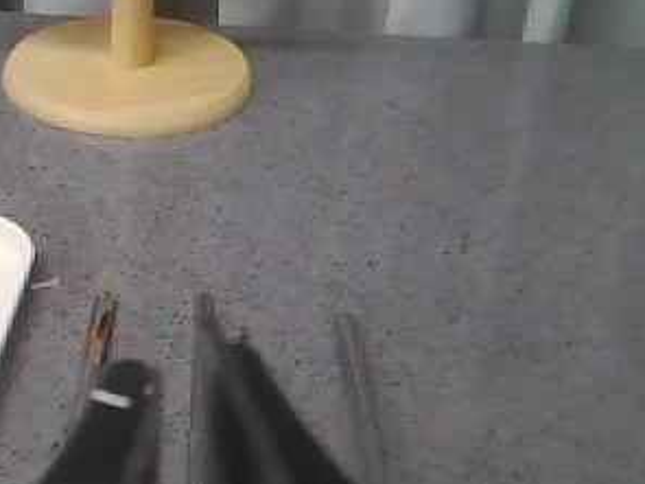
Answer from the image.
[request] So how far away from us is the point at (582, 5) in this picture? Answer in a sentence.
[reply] The point at (582, 5) sits about 73.7 cm away.
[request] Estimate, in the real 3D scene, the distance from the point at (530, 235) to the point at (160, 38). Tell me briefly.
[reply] roughly 26.1 cm
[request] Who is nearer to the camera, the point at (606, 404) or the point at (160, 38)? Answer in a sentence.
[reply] The point at (606, 404) is nearer the lens.
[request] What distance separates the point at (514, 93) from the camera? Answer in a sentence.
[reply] It's roughly 66.4 cm from the lens.
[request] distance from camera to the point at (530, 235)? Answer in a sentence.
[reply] I'd say 53.1 cm.
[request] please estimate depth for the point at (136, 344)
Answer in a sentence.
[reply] It's about 42.9 cm away.
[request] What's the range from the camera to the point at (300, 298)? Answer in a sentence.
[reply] I'd say 46.7 cm.
